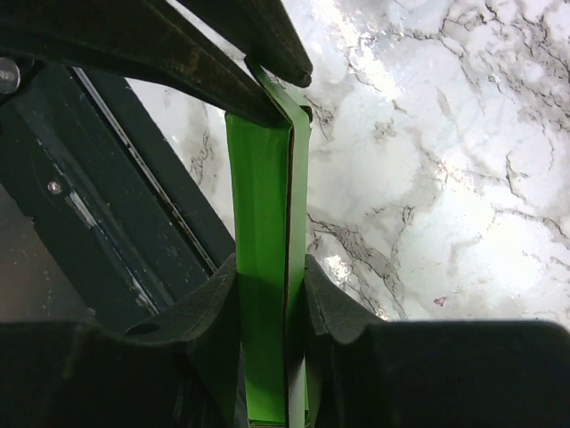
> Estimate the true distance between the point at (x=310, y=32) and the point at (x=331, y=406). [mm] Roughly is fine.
Around 243 mm.
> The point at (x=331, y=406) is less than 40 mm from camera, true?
No.
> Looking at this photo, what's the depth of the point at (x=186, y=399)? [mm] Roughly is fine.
Around 62 mm.
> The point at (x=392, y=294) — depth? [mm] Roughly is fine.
Around 262 mm.
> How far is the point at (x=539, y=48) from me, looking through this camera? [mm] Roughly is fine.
Around 215 mm.
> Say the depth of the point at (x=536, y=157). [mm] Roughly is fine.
Around 225 mm.
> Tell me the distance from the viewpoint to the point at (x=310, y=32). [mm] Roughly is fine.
Around 243 mm.
